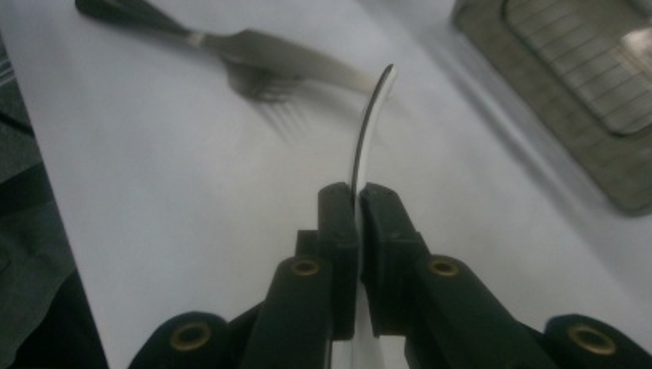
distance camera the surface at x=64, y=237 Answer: 0.257 meters
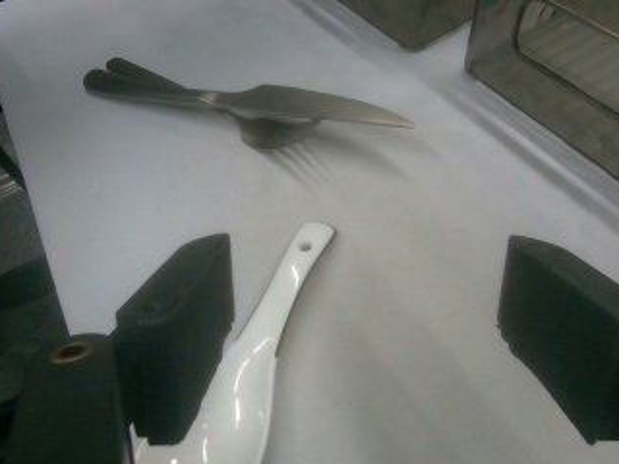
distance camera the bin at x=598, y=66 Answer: 0.234 meters
